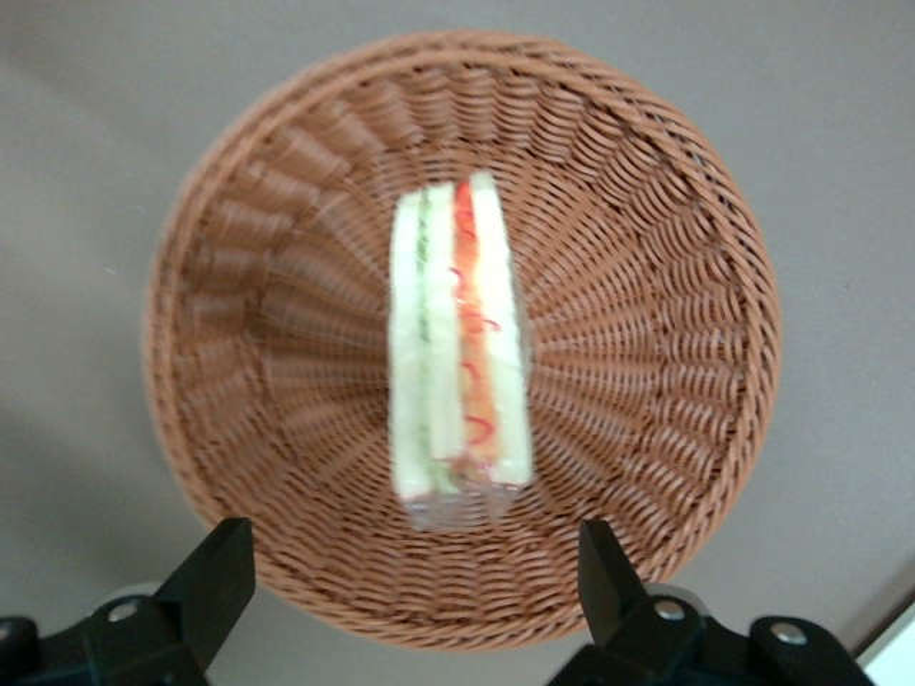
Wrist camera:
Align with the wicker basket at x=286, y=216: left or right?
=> left
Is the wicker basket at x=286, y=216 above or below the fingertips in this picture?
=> above
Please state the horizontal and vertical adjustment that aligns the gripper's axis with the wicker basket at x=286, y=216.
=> left 75 mm; up 99 mm
